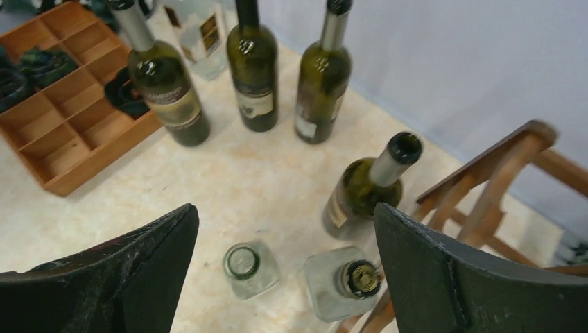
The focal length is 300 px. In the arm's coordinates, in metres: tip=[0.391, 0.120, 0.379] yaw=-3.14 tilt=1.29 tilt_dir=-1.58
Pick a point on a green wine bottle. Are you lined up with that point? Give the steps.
Green wine bottle: pixel (325, 64)
Where the gripper would land if it went straight down: (277, 274)
Gap right in the image ≈ 0.053 m
Gap up in the image ≈ 0.242 m
Image right, in the arm's axes = (cos(yaw), sin(yaw)) = (cos(-3.14), sin(-3.14)) = (-1.000, -0.002)
Image up, in the arm's axes = (-sin(yaw), cos(yaw)) = (0.002, -1.000)
Move = gap right × image right + gap up × image up = 0.053 × (-1.000, -0.002) + 0.242 × (0.002, -1.000) = (-0.053, -0.242) m
Goal = tip + move = (0.391, 0.120) + (-0.053, -0.242) = (0.338, -0.122) m
Length of the move = √((-0.053)² + (-0.242)²) = 0.248 m
Lined up (within 0.02 m)? 0.248 ≥ 0.02, so no
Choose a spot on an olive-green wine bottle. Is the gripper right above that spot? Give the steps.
Olive-green wine bottle: pixel (160, 76)
Where the gripper would land if it went straight down: (277, 274)
Gap right in the image ≈ -0.160 m
Gap up in the image ≈ 0.225 m
Image right, in the arm's axes = (cos(yaw), sin(yaw)) = (cos(-3.14), sin(-3.14)) = (-1.000, -0.002)
Image up, in the arm's axes = (-sin(yaw), cos(yaw)) = (0.002, -1.000)
Move = gap right × image right + gap up × image up = -0.160 × (-1.000, -0.002) + 0.225 × (0.002, -1.000) = (0.160, -0.225) m
Goal = tip + move = (0.391, 0.120) + (0.160, -0.225) = (0.551, -0.105) m
Length of the move = √(0.160² + (-0.225)²) = 0.276 m
Lined up (within 0.02 m)? 0.276 ≥ 0.02, so no
